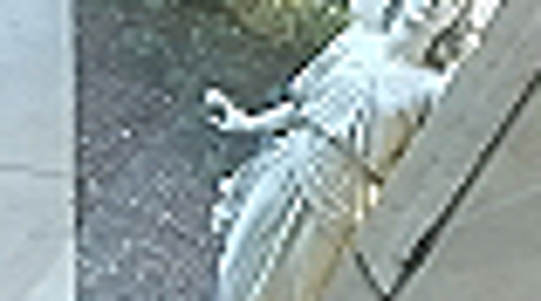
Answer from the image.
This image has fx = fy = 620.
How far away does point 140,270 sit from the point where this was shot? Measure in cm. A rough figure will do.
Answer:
176 cm.
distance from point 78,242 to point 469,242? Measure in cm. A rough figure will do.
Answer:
140 cm.
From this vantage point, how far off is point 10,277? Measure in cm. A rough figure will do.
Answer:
151 cm.
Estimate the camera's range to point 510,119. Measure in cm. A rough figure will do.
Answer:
48 cm.
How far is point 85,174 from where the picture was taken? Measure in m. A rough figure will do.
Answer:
1.96 m.
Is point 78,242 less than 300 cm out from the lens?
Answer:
Yes.
